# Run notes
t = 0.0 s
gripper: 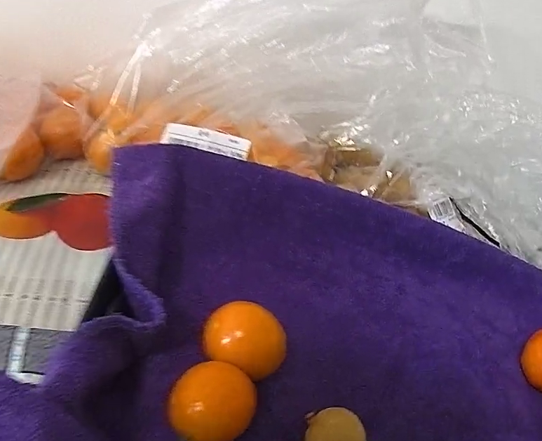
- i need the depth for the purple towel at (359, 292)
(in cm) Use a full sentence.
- The purple towel at (359, 292) has a depth from the camera of 24.3 centimetres.
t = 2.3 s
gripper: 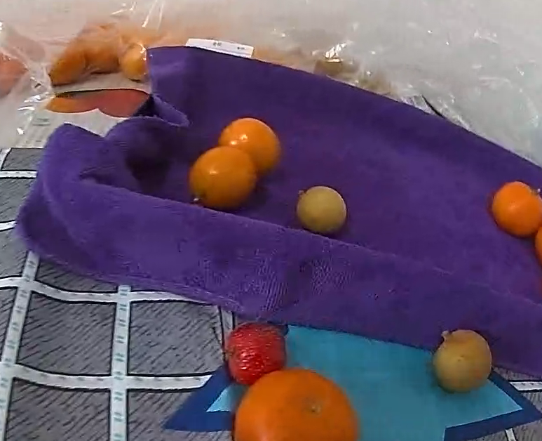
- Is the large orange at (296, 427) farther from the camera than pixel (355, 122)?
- No
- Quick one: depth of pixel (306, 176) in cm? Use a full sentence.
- Relative to the camera, pixel (306, 176) sits at a depth of 26.2 centimetres.
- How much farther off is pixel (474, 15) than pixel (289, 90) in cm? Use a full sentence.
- Along the depth axis, pixel (474, 15) lies beyond pixel (289, 90) by 7.0 centimetres.
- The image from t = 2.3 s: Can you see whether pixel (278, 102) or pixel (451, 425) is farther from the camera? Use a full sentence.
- Comparing how far pixel (278, 102) and pixel (451, 425) are from the camera, the farther is pixel (278, 102).
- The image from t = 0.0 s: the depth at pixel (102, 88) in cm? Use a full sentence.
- Looking through the camera, pixel (102, 88) is about 27.8 centimetres away.
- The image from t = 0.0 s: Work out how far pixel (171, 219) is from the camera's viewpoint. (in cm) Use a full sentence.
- In camera coordinates, pixel (171, 219) has a depth of 22.0 centimetres.
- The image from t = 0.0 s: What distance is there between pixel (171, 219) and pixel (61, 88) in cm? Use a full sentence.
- The estimated distance from pixel (61, 88) to pixel (171, 219) is 15.6 centimetres.
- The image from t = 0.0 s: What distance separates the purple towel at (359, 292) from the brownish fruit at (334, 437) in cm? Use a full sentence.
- A string stretched from the purple towel at (359, 292) to the brownish fruit at (334, 437) would measure 10.9 centimetres.
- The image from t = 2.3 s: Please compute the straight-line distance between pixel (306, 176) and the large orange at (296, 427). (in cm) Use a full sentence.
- Pixel (306, 176) and the large orange at (296, 427) sit about 17.3 centimetres from each other.
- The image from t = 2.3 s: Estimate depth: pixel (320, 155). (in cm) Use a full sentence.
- From the lens, pixel (320, 155) is about 28.8 centimetres away.
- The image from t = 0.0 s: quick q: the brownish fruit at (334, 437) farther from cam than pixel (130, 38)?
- No
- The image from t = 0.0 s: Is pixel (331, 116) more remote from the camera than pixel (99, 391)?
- Yes
